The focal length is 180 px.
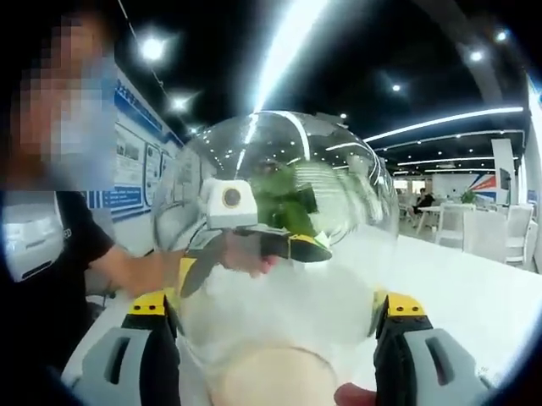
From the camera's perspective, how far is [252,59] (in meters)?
1.800

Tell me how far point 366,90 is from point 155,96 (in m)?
3.531

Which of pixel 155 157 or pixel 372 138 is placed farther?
pixel 372 138

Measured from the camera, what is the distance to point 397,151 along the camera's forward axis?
4.172 meters

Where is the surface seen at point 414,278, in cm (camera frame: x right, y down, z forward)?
(38.4, 20.0, 36.6)

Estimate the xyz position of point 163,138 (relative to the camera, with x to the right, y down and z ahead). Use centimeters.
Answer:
(-235.7, -142.7, 289.1)

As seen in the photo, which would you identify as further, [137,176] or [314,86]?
[314,86]

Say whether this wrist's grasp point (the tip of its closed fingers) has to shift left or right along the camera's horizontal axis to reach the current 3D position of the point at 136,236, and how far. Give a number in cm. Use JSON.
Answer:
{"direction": "left", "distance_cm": 201.1}

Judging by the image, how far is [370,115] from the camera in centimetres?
299.1

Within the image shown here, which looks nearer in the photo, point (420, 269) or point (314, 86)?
point (420, 269)

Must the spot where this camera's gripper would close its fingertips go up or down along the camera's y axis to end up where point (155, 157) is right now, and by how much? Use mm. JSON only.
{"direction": "up", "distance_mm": 983}

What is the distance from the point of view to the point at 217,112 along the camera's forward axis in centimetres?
321.8

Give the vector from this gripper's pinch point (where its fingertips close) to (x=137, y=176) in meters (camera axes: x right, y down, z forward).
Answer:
(-2.087, -0.523, 1.873)

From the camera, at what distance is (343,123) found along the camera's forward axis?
139.16 inches

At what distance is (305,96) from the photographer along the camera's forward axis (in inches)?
107.24

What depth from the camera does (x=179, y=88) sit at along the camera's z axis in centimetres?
217.5

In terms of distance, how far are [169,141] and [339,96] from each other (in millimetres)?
3670

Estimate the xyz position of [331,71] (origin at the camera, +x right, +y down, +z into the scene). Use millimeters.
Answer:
(785, -2023, 1983)

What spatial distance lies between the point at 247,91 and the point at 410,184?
528.7cm

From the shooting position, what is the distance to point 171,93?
2251 millimetres

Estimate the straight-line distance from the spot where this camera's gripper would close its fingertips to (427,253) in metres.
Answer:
0.726

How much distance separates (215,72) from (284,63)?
3.425ft

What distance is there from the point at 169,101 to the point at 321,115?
305.4 cm

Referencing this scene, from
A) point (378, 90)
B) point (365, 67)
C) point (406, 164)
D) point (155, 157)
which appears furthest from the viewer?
point (406, 164)

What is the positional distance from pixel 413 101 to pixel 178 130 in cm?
526.6

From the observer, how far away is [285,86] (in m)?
2.490

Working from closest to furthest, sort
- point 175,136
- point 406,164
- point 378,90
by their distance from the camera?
point 378,90, point 175,136, point 406,164
